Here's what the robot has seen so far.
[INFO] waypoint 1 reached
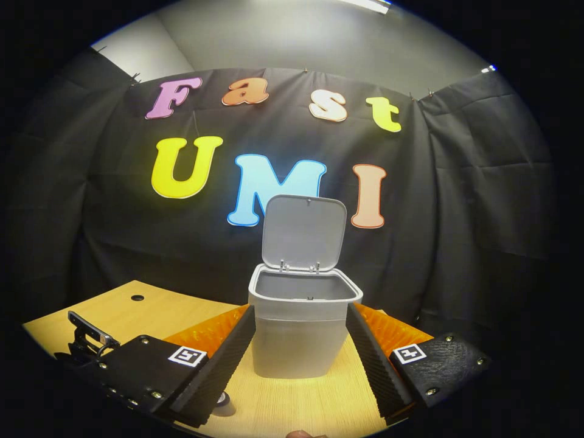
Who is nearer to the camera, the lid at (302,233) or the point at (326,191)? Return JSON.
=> {"estimate": "lid at (302,233)"}
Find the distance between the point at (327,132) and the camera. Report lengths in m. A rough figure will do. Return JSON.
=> {"estimate_m": 0.75}
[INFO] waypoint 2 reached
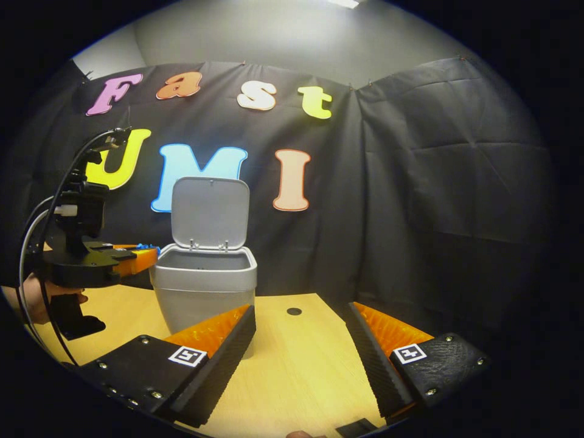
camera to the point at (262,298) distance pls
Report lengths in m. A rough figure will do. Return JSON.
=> {"estimate_m": 0.78}
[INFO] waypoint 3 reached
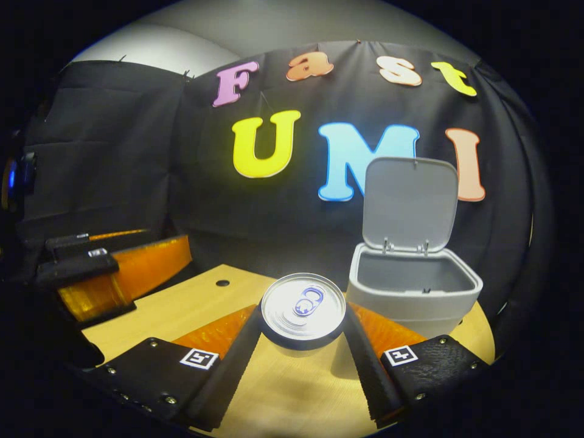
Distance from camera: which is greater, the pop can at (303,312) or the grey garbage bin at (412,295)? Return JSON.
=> {"estimate": "grey garbage bin"}
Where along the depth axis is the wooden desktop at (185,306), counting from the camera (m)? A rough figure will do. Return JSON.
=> {"estimate_m": 0.46}
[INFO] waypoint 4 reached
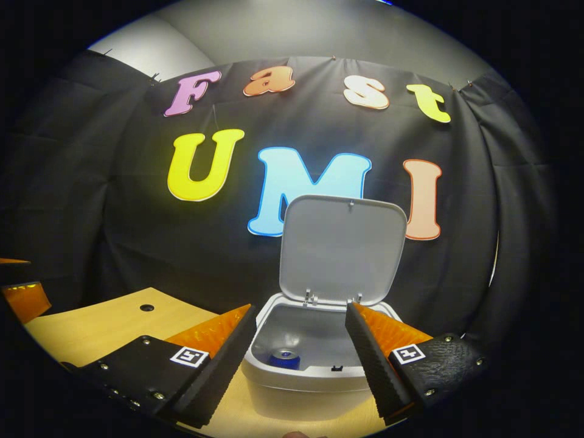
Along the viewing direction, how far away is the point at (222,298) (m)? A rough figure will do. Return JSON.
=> {"estimate_m": 0.57}
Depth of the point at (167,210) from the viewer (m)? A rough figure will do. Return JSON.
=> {"estimate_m": 0.60}
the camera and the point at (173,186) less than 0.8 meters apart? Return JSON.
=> {"estimate": true}
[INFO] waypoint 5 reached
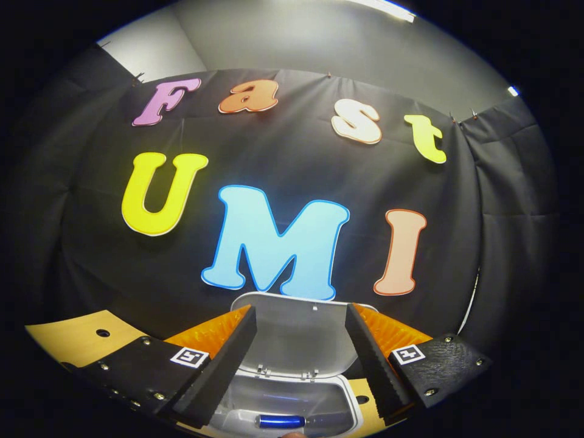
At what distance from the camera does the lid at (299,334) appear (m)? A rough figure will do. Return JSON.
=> {"estimate_m": 0.19}
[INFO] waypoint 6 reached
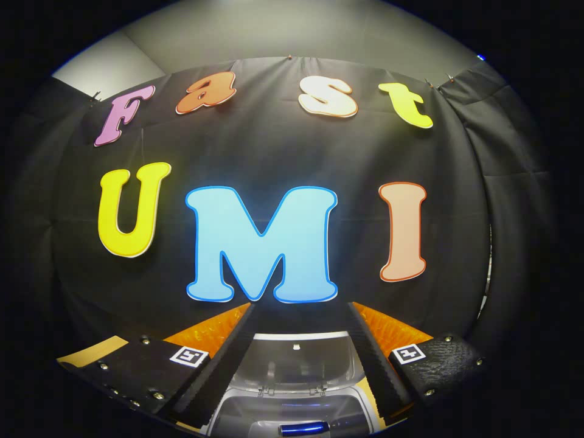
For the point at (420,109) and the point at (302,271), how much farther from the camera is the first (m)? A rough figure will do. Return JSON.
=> {"estimate_m": 0.10}
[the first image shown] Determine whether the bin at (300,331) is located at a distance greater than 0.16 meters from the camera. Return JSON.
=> {"estimate": true}
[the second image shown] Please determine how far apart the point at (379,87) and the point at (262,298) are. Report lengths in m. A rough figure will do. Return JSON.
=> {"estimate_m": 1.46}
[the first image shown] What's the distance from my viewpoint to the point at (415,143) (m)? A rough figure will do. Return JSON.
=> {"estimate_m": 0.78}
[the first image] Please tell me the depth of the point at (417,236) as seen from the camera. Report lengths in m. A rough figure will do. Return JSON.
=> {"estimate_m": 0.75}
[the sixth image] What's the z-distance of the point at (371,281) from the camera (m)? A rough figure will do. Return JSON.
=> {"estimate_m": 0.42}
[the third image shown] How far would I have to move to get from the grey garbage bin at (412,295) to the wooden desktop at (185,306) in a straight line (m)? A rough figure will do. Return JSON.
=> {"estimate_m": 0.57}
